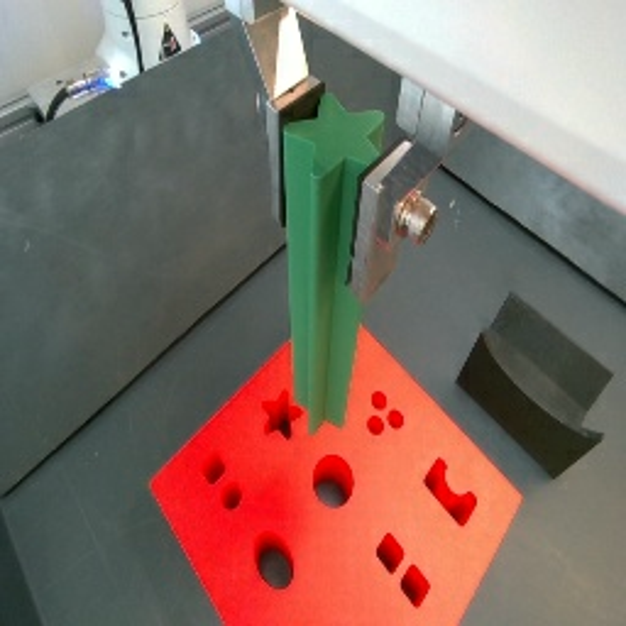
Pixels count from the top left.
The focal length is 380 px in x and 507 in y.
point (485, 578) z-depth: 13.6 inches
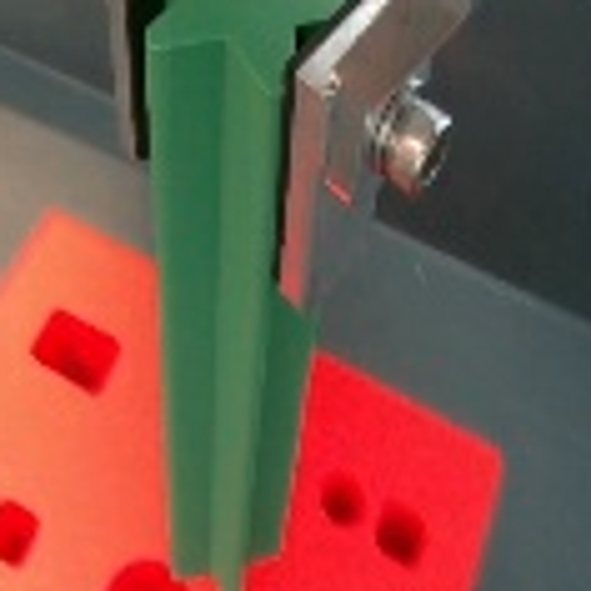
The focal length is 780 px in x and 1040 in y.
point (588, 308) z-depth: 17.3 inches
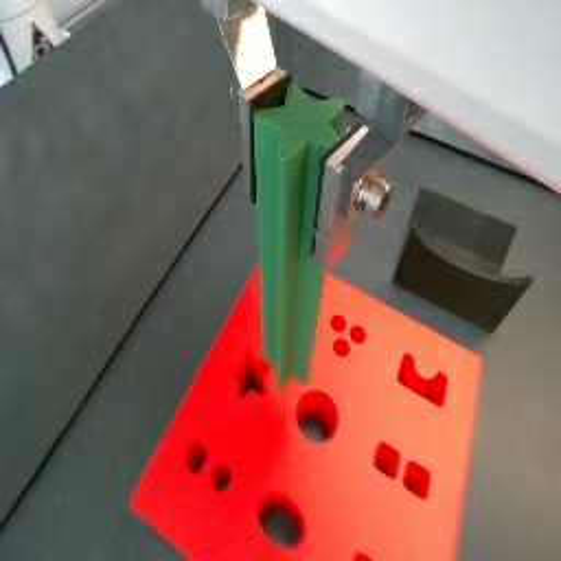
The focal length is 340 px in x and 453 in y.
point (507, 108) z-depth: 2.4 inches
